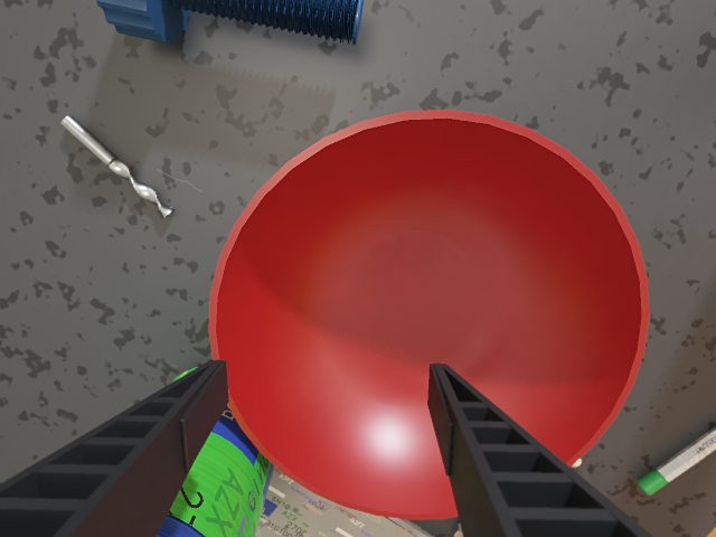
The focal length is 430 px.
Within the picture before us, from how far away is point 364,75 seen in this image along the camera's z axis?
0.679ft

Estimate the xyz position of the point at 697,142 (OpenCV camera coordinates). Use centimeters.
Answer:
(16.9, -6.3, 21.3)

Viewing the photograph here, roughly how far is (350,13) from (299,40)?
40 mm

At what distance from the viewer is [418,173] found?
198 mm

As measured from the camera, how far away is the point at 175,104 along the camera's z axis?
0.693ft

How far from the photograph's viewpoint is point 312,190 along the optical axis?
187 mm

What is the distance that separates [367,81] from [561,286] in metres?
0.14

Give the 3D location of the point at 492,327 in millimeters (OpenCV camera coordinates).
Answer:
(73, 32, 232)

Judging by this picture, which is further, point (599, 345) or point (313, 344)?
point (313, 344)

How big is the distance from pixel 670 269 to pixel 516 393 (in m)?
0.11

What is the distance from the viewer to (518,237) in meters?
0.21

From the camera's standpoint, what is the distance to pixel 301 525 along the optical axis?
0.26 metres

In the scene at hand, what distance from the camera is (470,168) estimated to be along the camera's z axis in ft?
0.62

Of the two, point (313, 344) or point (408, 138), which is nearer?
point (408, 138)

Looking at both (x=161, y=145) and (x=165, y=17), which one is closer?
(x=165, y=17)

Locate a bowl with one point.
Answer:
[416, 289]

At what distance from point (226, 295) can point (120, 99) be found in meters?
0.12

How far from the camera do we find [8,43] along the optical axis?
0.673 feet
